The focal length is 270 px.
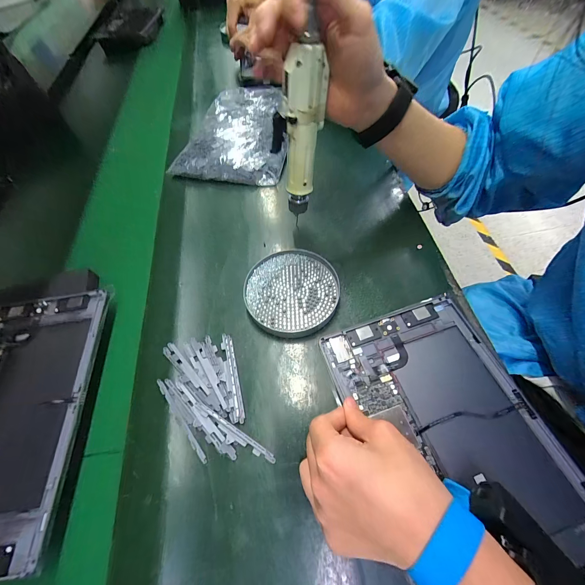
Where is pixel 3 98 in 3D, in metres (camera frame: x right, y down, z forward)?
(-0.606, -0.405, 0.567)

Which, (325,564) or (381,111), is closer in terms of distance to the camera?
(325,564)

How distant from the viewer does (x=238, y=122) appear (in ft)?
1.563

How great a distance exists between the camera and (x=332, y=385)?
28.3 cm

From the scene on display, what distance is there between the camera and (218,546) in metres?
0.229

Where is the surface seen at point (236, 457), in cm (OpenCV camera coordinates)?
(-5.2, 15.4, 25.2)

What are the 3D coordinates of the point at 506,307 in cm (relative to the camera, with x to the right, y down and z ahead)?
(34.0, 2.3, 43.0)

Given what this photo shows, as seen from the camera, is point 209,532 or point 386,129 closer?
point 209,532

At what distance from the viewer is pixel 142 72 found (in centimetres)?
78.2

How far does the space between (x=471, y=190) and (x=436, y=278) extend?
0.118 metres

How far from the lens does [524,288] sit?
43.6 cm

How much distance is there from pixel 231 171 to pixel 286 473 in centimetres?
42.1

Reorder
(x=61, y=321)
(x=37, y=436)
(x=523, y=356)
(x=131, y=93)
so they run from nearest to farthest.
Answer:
(x=37, y=436), (x=61, y=321), (x=523, y=356), (x=131, y=93)

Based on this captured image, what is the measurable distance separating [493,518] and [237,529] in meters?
0.200

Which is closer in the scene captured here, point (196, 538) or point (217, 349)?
point (196, 538)

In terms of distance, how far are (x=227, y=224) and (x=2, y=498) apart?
37.4 cm

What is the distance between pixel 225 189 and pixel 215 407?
336 millimetres

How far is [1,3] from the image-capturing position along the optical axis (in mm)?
1006

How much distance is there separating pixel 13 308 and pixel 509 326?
67.0 centimetres

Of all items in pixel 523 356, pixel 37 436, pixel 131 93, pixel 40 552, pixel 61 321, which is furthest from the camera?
pixel 131 93

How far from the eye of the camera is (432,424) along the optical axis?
0.841 feet

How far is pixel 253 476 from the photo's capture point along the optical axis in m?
0.247

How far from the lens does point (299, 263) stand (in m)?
0.355
